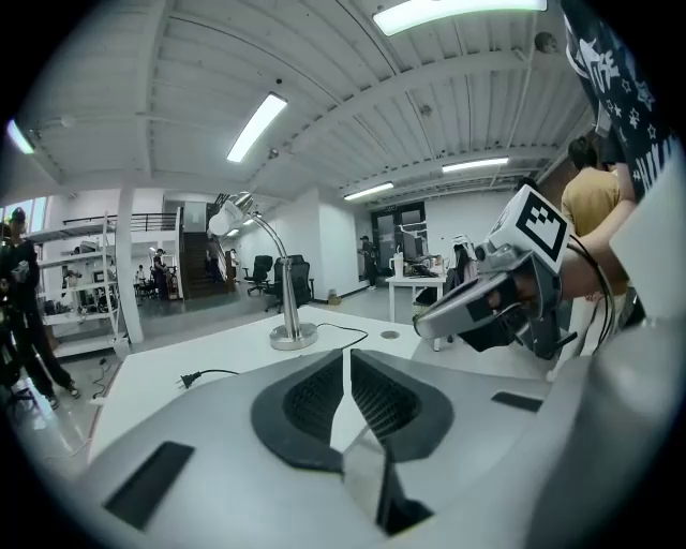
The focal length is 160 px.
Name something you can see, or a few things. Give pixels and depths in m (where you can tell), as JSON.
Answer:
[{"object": "silver desk lamp", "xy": [286, 312], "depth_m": 0.465}, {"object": "white table", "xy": [214, 358], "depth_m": 0.340}, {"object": "loose plug", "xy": [190, 379]}]

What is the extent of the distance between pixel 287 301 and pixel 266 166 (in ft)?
10.42

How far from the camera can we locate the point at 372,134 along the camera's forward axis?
2.04 meters

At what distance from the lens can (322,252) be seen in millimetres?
3621

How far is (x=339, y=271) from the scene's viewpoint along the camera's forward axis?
160.59 inches

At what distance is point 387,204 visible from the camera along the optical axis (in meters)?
4.62

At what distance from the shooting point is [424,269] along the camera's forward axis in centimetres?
164.1

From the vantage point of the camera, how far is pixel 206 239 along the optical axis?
159.92 inches

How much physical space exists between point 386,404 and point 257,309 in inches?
153.27

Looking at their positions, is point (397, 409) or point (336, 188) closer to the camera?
point (397, 409)

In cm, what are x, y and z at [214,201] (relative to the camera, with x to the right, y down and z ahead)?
(-404.3, -222.7, 400.1)

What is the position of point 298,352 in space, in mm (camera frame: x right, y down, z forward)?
(-126, 218, 406)

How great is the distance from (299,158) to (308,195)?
1177 millimetres

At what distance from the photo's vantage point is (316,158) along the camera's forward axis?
102.07 inches

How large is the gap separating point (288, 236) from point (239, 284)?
7.446ft

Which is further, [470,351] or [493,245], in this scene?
[470,351]

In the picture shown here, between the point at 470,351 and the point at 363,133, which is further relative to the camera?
the point at 363,133

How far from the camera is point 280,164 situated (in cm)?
232.7
